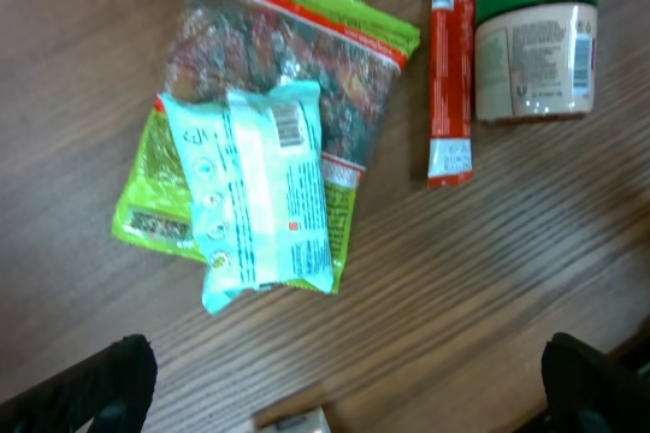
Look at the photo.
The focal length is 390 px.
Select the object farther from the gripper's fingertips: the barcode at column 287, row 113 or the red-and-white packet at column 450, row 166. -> the red-and-white packet
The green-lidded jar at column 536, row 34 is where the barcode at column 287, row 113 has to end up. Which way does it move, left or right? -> right
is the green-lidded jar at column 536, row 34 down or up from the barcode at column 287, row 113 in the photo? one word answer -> up
